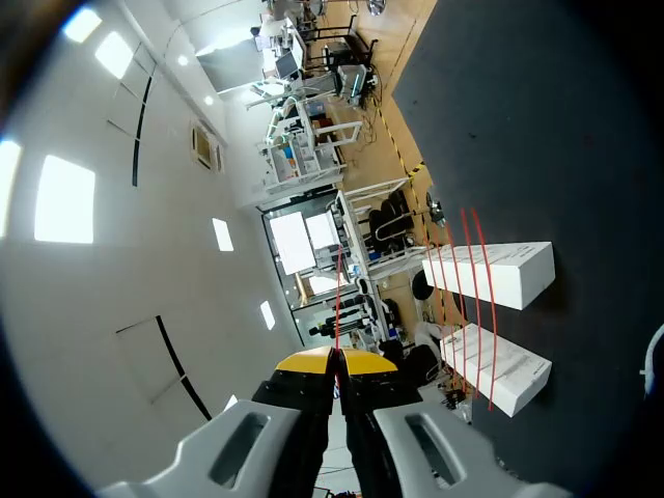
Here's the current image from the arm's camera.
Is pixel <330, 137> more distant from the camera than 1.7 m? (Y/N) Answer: Y
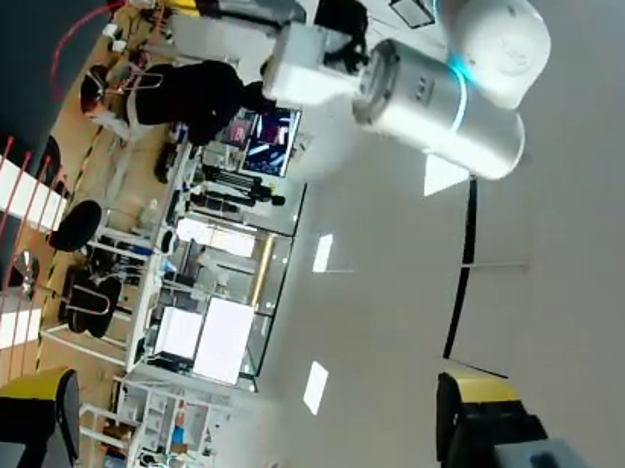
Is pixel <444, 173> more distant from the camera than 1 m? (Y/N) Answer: Y
